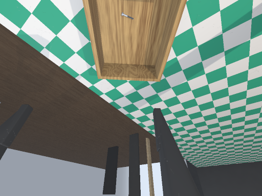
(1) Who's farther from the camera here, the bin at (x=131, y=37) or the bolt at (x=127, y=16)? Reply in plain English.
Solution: The bin, by depth.
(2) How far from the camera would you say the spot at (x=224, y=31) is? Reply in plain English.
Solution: About 25.5 cm.
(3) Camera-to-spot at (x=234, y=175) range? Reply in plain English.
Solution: 117.7 cm from the camera.
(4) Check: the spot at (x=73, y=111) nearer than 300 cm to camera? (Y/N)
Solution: Y
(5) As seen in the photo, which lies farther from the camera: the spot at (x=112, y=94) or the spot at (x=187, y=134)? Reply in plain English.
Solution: That's the spot at (x=187, y=134).
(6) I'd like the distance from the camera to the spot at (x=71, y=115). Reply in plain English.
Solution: Close to 191.2 cm.
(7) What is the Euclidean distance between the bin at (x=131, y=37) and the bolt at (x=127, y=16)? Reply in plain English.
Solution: About 4.3 cm apart.
